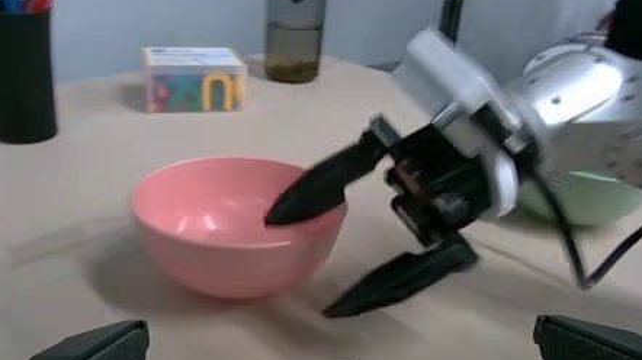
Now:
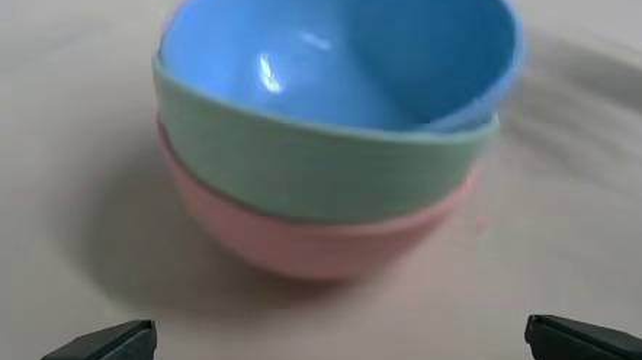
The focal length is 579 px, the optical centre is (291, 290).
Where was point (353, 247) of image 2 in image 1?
moved
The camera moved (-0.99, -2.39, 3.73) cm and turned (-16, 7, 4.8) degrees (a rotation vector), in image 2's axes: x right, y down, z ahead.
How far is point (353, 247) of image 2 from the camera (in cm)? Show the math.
Match in image 1: it moved, so can't triangulate
Depth ≈ 20.0 cm
